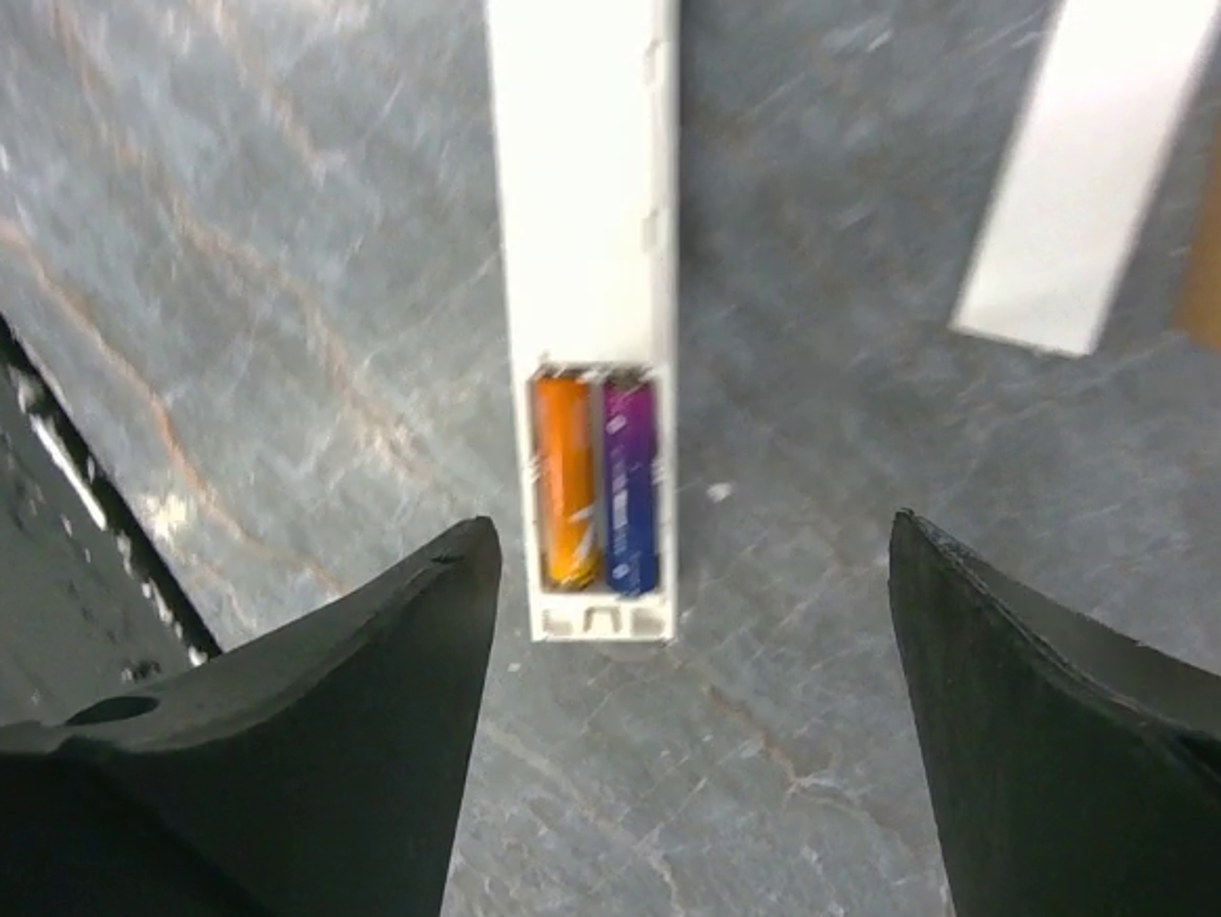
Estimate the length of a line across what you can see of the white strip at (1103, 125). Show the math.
Real size ≈ 2.9 cm
Endpoints: (1031, 97), (1168, 151)
Apparent size = √((1168 − 1031)² + (151 − 97)²) = 147 px
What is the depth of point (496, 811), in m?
0.231
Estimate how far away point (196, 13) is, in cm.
16.2
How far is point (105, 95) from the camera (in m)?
0.167
